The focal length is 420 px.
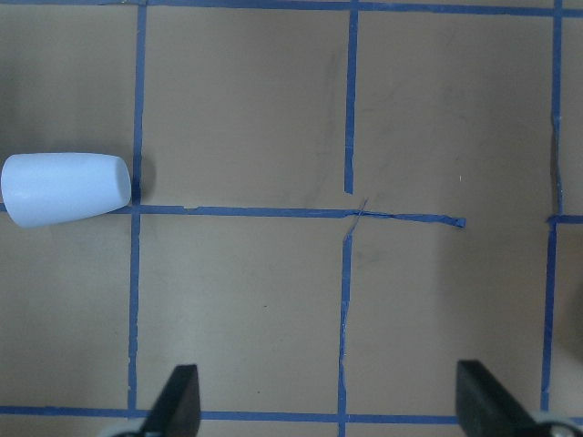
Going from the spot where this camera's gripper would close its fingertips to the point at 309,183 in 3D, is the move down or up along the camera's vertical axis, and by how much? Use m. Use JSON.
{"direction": "up", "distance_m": 0.100}

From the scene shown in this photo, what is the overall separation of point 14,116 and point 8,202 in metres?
0.133

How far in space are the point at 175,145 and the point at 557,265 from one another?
465 millimetres

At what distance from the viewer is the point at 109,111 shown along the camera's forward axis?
0.485 meters

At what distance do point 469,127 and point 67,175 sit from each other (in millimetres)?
437

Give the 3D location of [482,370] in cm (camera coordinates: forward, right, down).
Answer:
(13.5, 6.0, 4.8)

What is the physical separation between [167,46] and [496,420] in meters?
0.490

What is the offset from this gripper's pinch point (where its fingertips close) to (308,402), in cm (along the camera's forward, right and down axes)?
(33.2, 0.6, 15.5)

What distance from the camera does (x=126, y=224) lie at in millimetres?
488

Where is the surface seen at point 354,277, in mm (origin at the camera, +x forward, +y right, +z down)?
(490, 72, 66)

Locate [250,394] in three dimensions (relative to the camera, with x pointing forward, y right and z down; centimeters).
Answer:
(49.2, -4.9, 20.3)

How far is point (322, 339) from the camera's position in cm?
49.1

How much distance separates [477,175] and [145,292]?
407mm

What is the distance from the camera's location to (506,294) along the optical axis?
1.611ft

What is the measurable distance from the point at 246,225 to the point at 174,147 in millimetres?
122

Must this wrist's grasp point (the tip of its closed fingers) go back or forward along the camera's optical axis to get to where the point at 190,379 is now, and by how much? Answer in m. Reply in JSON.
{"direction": "back", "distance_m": 0.026}

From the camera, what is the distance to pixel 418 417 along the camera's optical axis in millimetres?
493

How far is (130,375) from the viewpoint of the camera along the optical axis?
19.32 inches

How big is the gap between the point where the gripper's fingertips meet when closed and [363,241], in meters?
0.338

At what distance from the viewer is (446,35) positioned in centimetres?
48.5

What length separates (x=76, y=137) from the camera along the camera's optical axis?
486 mm

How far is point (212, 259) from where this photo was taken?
1.604ft
